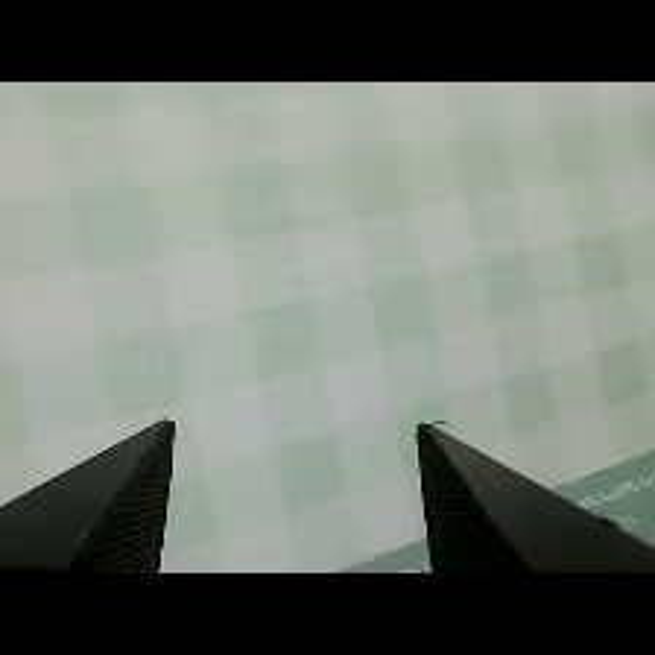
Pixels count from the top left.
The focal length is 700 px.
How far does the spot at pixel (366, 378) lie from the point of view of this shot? 0.412 metres
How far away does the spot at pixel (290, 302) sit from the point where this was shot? 0.397 metres
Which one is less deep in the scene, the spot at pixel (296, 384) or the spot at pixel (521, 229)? the spot at pixel (296, 384)
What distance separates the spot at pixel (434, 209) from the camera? 0.434 metres
